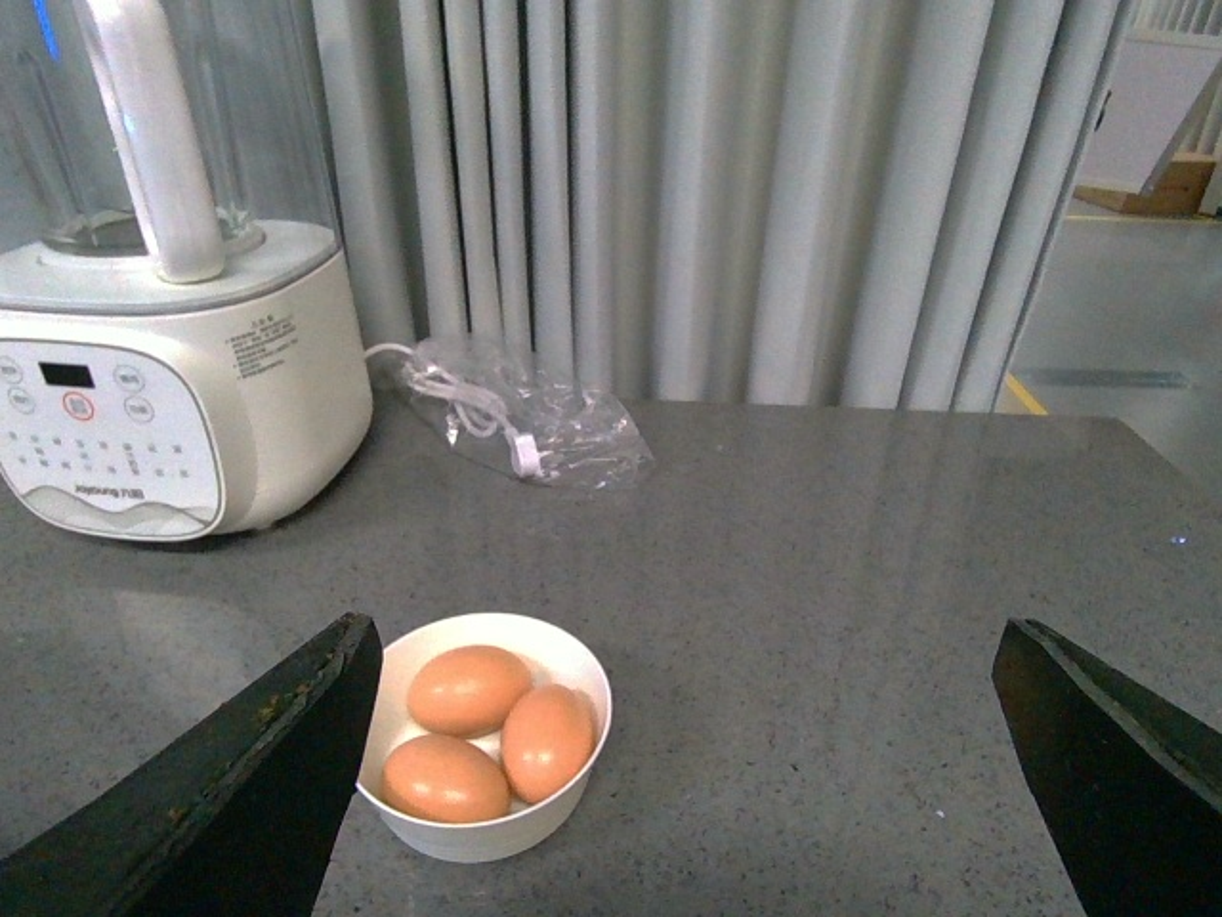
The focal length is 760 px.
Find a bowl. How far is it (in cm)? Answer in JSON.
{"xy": [558, 658], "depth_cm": 37.7}
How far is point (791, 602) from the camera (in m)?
0.473
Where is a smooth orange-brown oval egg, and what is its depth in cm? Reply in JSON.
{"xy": [440, 778], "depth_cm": 30.9}
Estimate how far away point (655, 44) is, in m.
0.592
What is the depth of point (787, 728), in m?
0.387
